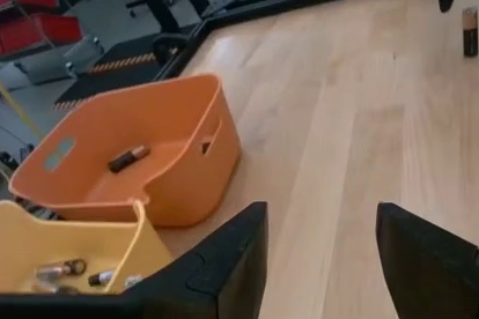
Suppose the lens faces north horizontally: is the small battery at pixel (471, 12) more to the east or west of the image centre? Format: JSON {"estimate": "east"}
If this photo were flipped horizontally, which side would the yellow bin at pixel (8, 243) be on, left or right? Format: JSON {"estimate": "right"}
